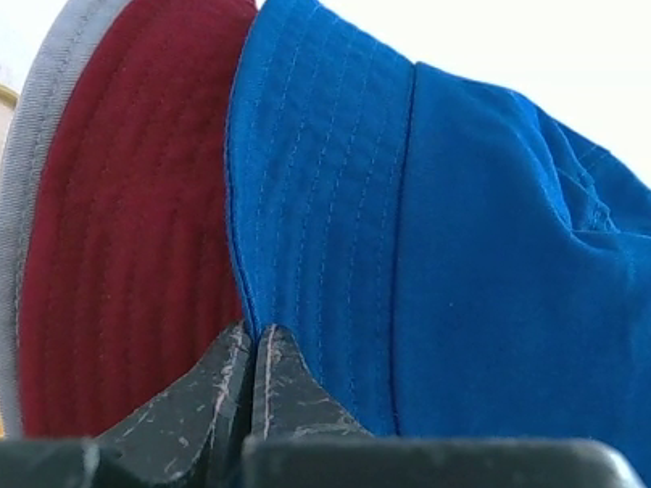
depth reading for the spot at (x=276, y=182): 17 centimetres
the spot at (x=265, y=258) distance to camera: 16 centimetres
closer to camera (the spot at (x=339, y=119) vs the spot at (x=637, y=15)): the spot at (x=339, y=119)
the spot at (x=163, y=134) depth: 17 centimetres
the spot at (x=593, y=153) depth estimate: 23 centimetres
distance from camera to the spot at (x=447, y=334): 17 centimetres
real distance the spot at (x=637, y=15) to the spot at (x=276, y=182): 73 centimetres
Distance (the spot at (x=163, y=134), the spot at (x=265, y=258)): 5 centimetres
